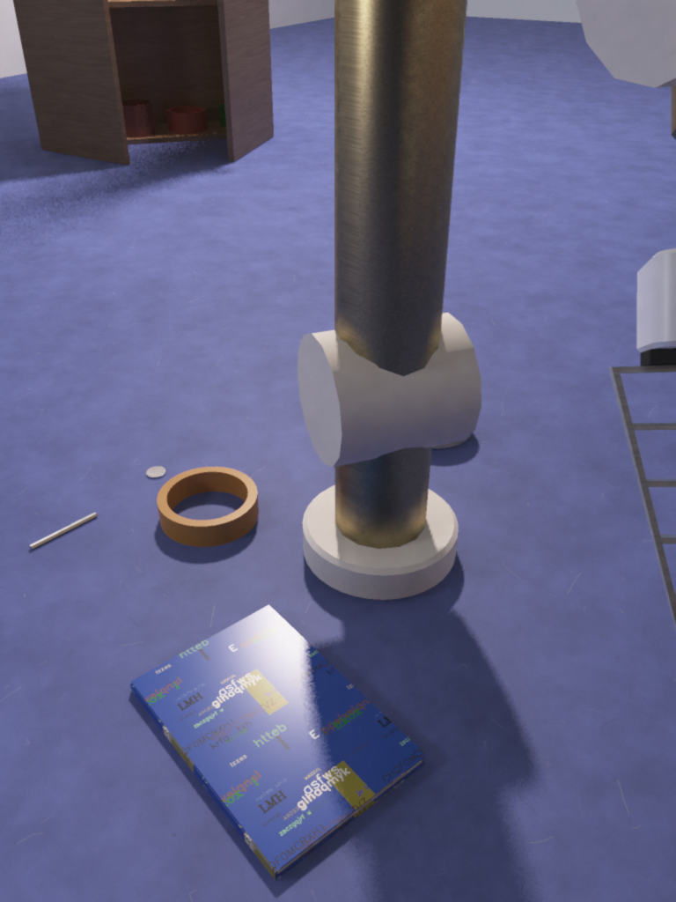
<question>Where along the depth axis is the book at pixel [276, 735], counting from the camera?</question>
<answer>55.0 cm</answer>
<question>Where along the depth axis is the coin at pixel [156, 472], counting from the camera?</question>
<answer>82.3 cm</answer>
<question>Where along the depth axis is point [131, 188], counting from the camera?</question>
<answer>169.0 cm</answer>
<question>Where along the depth axis is point [238, 742], counting from the camera?</question>
<answer>54.6 cm</answer>
<question>Where along the depth axis is point [429, 62], counting from the camera?</question>
<answer>47.3 cm</answer>
<question>Where along the depth axis is point [379, 751], counting from the camera?</question>
<answer>54.0 cm</answer>
<question>Depth of point [591, 851] from the viewer?</question>
<answer>49.2 cm</answer>
